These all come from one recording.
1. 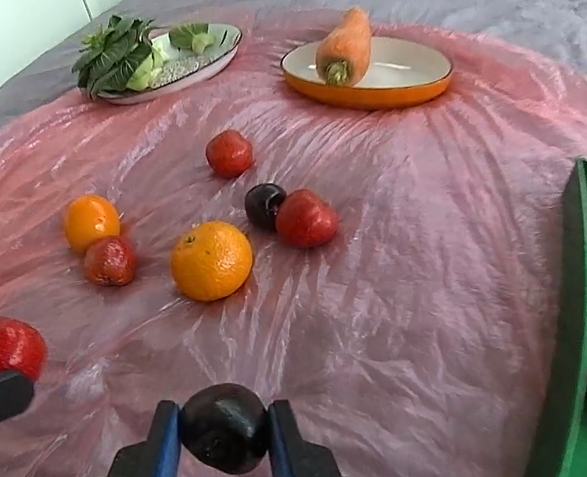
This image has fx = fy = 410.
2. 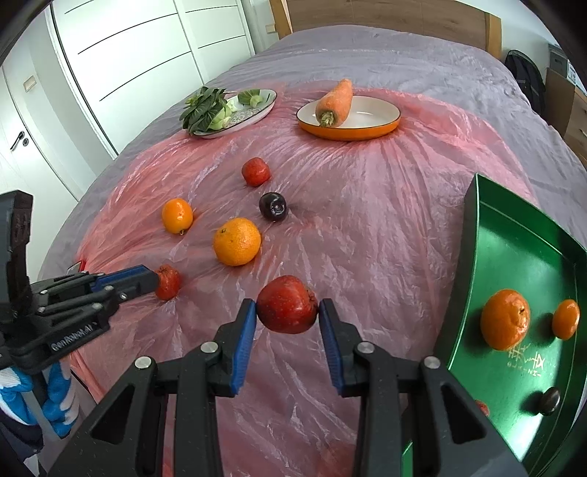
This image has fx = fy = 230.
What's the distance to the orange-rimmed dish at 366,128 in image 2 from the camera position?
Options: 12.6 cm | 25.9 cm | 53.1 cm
25.9 cm
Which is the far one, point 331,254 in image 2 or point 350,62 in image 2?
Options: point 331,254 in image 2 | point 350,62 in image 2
point 350,62 in image 2
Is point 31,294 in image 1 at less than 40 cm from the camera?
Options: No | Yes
Yes
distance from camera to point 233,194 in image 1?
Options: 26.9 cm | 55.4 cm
26.9 cm
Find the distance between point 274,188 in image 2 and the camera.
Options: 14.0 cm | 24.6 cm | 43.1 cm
24.6 cm
